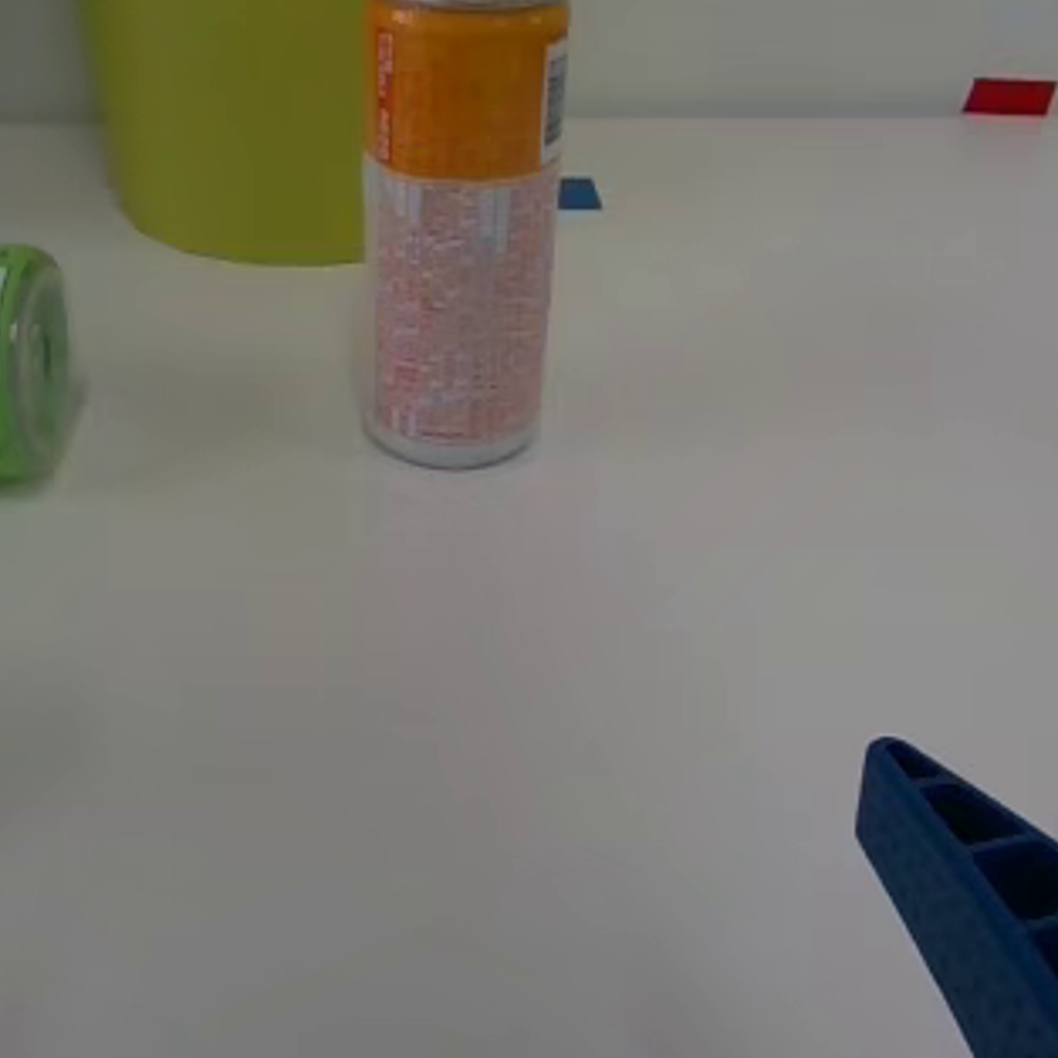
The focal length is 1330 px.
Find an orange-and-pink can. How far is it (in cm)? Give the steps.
Pixel: (468, 207)
Opposite edges: (366, 209), (555, 213)
Span in the image = √((555 − 366)² + (213 − 209)²) = 189 px
Real span ≈ 5.0 cm
Distance = focal length × real span ÷ span in the image = 1330 × 5.0 ÷ 189 = 35.2 cm
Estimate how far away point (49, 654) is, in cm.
31.4
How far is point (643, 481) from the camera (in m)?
0.380
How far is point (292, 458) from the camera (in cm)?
38.9
